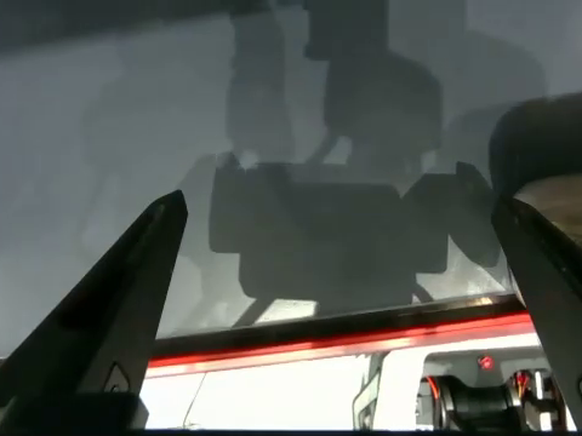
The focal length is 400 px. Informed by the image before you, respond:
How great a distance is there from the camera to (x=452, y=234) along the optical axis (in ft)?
0.553

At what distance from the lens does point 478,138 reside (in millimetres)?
165

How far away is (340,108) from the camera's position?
0.568 feet

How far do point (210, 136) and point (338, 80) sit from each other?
0.202 feet

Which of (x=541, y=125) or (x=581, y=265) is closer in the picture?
(x=581, y=265)

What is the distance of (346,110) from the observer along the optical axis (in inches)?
6.80

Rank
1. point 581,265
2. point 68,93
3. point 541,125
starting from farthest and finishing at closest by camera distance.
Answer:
point 68,93 → point 541,125 → point 581,265

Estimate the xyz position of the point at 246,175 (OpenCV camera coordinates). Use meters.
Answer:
(-0.019, -0.019, 0.179)

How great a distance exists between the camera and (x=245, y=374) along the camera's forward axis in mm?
190

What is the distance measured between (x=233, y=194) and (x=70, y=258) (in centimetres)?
8.3

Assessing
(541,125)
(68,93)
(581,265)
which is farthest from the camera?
(68,93)

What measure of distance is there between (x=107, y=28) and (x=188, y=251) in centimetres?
10.7

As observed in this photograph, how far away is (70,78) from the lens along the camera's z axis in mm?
189

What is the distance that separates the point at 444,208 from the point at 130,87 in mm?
150

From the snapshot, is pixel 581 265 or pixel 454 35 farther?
pixel 454 35

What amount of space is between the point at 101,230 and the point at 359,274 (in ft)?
0.392

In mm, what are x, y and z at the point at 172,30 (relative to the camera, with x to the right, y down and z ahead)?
(-52, -83, 182)

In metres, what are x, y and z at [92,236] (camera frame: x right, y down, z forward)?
(-0.091, 0.009, 0.189)

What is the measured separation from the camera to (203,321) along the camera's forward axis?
0.182 m

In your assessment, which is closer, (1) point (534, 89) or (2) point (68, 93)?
(1) point (534, 89)

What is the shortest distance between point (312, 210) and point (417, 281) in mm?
56

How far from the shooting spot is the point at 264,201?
7.04 inches

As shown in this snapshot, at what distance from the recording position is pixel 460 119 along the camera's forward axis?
16.6cm
